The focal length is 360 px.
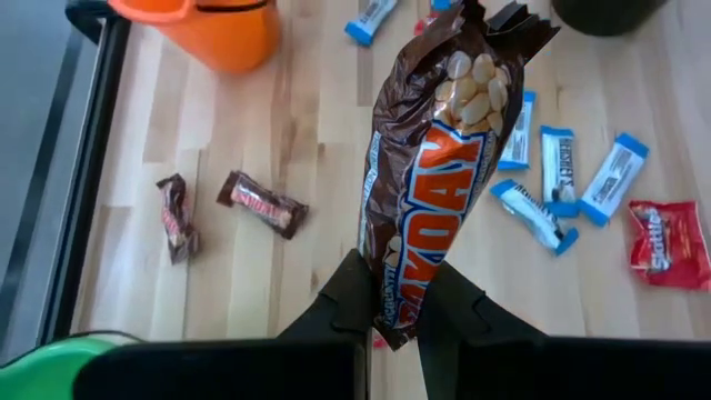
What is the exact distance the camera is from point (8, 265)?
1.385 meters

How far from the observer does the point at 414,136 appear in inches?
2.73

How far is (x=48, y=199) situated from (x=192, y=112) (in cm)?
144.0

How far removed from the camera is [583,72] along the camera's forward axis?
388 mm

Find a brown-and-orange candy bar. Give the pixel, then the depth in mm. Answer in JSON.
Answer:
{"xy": [446, 156], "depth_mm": 67}

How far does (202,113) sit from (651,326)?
52.1 centimetres

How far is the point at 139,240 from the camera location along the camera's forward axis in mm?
410

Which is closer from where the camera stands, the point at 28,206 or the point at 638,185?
the point at 638,185

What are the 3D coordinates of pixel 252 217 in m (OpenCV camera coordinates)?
(-0.117, 0.015, 0.399)

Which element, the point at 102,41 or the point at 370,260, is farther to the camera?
the point at 102,41

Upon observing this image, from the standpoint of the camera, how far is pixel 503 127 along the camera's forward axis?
66mm

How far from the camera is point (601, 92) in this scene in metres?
0.380

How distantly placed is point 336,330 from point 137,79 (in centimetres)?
52.7

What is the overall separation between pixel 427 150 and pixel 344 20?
0.435m

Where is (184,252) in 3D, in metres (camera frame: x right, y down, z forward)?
(-0.186, 0.053, 0.383)

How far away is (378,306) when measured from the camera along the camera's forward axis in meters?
0.089

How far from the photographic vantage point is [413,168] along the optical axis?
0.233 feet

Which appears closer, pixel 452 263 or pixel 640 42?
pixel 452 263
